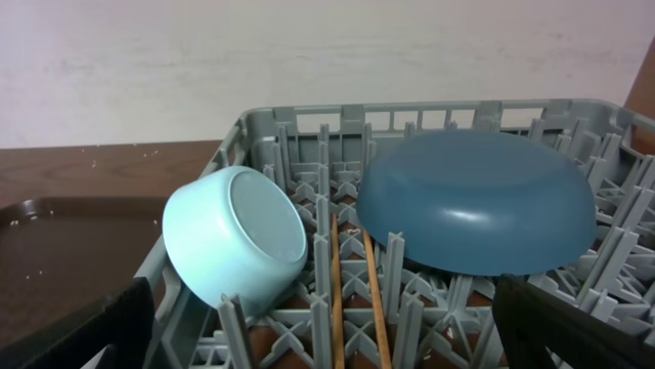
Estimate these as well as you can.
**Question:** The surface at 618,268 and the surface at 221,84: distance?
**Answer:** About 56.8 cm

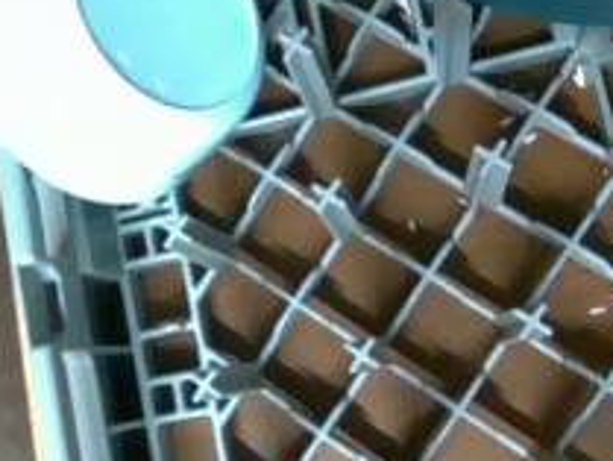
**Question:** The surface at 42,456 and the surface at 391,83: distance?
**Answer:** About 20.5 cm

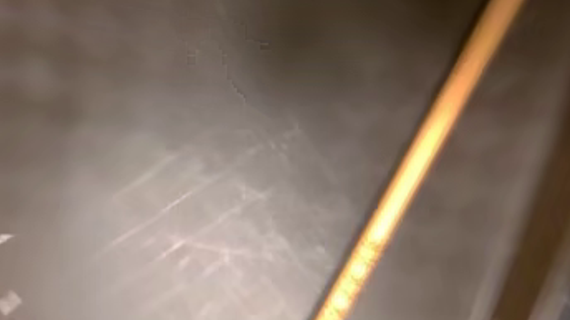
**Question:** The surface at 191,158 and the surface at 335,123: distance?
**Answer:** About 4.6 cm

